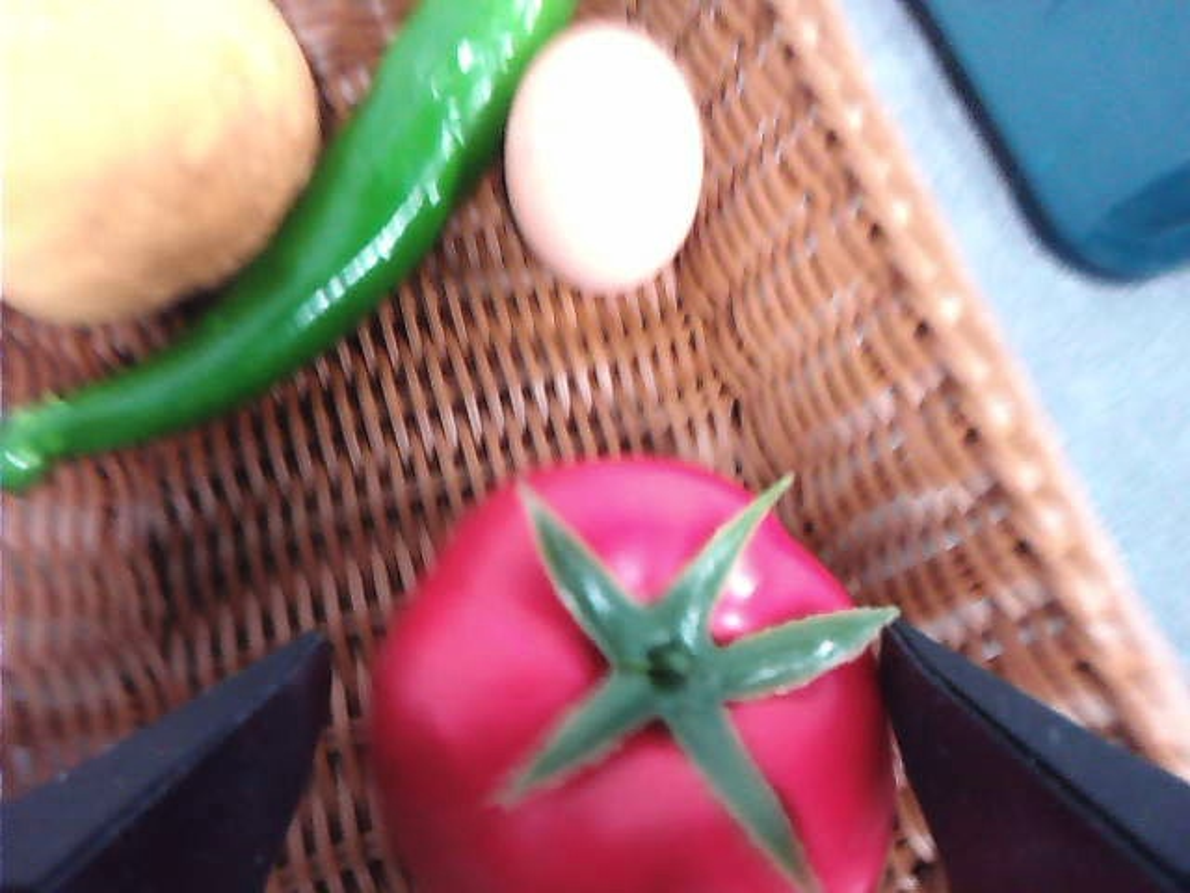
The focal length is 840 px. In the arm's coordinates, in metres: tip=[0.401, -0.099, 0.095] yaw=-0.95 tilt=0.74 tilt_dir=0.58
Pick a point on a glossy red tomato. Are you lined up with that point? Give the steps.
Glossy red tomato: at (633, 689)
Going straight down, the gripper lands at: (615, 650)
Error right in the picture ~ 0.002 m
Error up in the picture ~ -0.006 m
Picture right, in the arm's axes = (cos(yaw), sin(yaw)) = (cos(-0.95), sin(-0.95)) = (0.582, -0.813)
Picture up, in the arm's axes = (-sin(yaw), cos(yaw)) = (0.813, 0.582)
Move = error right * picture right + error up * picture up = 0.002 * (0.582, -0.813) + (-0.006) * (0.813, 0.582) = (-0.004, -0.005) m
Target = tip + move = (0.401, -0.099) + (-0.004, -0.005) = (0.397, -0.104) m
Distance to move = sqrt((-0.004)**2 + (-0.005)**2) = 0.006 m
Lined up (within 0.02 m)? 0.006 < 0.02, so yes
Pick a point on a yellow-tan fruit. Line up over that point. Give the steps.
Yellow-tan fruit: at (138, 149)
Going straight down, the gripper lands at: (615, 650)
Error right in the picture ~ -0.079 m
Error up in the picture ~ 0.081 m
Picture right, in the arm's axes = (cos(yaw), sin(yaw)) = (cos(-0.95), sin(-0.95)) = (0.582, -0.813)
Picture up, in the arm's axes = (-sin(yaw), cos(yaw)) = (0.813, 0.582)
Move = error right * picture right + error up * picture up = -0.079 * (0.582, -0.813) + 0.081 * (0.813, 0.582) = (0.020, 0.111) m
Target = tip + move = (0.401, -0.099) + (0.020, 0.111) = (0.421, 0.012) m
Distance to move = sqrt(0.020**2 + 0.111**2) = 0.113 m
Lined up to begin with (within 0.02 m)? 0.113 >= 0.02, so no
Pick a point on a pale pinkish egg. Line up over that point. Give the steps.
Pale pinkish egg: at (607, 153)
Going straight down, the gripper lands at: (615, 650)
Error right in the picture ~ 0.000 m
Error up in the picture ~ 0.105 m
Picture right, in the arm's axes = (cos(yaw), sin(yaw)) = (cos(-0.95), sin(-0.95)) = (0.582, -0.813)
Picture up, in the arm's axes = (-sin(yaw), cos(yaw)) = (0.813, 0.582)
Move = error right * picture right + error up * picture up = 0.000 * (0.582, -0.813) + 0.105 * (0.813, 0.582) = (0.085, 0.061) m
Target = tip + move = (0.401, -0.099) + (0.085, 0.061) = (0.486, -0.038) m
Distance to move = sqrt(0.085**2 + 0.061**2) = 0.105 m
Lined up to begin with (within 0.02 m)? 0.105 >= 0.02, so no
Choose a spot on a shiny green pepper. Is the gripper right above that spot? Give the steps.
Shiny green pepper: at (317, 240)
Going straight down, the gripper lands at: (615, 650)
Error right in the picture ~ -0.062 m
Error up in the picture ~ 0.091 m
Picture right, in the arm's axes = (cos(yaw), sin(yaw)) = (cos(-0.95), sin(-0.95)) = (0.582, -0.813)
Picture up, in the arm's axes = (-sin(yaw), cos(yaw)) = (0.813, 0.582)
Move = error right * picture right + error up * picture up = -0.062 * (0.582, -0.813) + 0.091 * (0.813, 0.582) = (0.038, 0.103) m
Target = tip + move = (0.401, -0.099) + (0.038, 0.103) = (0.439, 0.004) m
Distance to move = sqrt(0.038**2 + 0.103**2) = 0.110 m
Lined up (within 0.02 m)? 0.110 >= 0.02, so no
